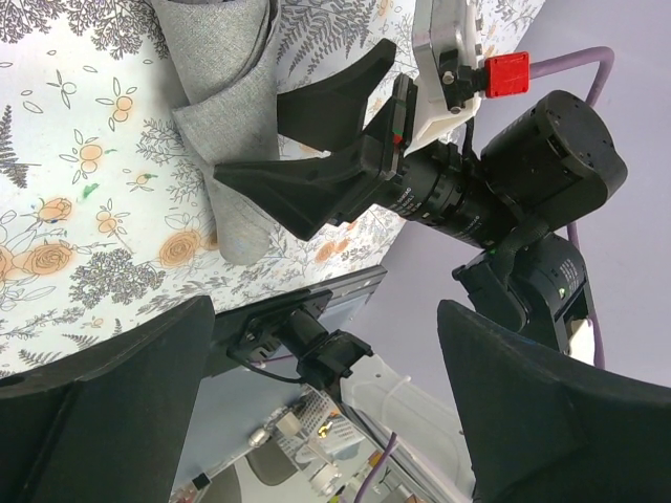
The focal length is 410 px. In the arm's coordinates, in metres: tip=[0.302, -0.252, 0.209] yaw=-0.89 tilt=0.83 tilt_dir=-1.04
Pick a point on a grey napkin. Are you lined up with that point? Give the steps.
Grey napkin: at (222, 44)
Spot straight below the gripper: (72, 89)
Gap right in the picture ≈ 0.073 m
Gap up in the picture ≈ 0.012 m
Picture right, in the arm's axes = (cos(yaw), sin(yaw)) = (cos(-0.89), sin(-0.89)) = (0.629, -0.777)
Picture up, in the arm's axes = (-sin(yaw), cos(yaw)) = (0.777, 0.629)
Move = gap right × picture right + gap up × picture up = 0.073 × (0.629, -0.777) + 0.012 × (0.777, 0.629) = (0.055, -0.049) m
Target = tip + move = (0.302, -0.252) + (0.055, -0.049) = (0.357, -0.301) m
Length of the move = √(0.055² + (-0.049)²) = 0.074 m
Lined up (within 0.02 m)? 0.074 ≥ 0.02, so no
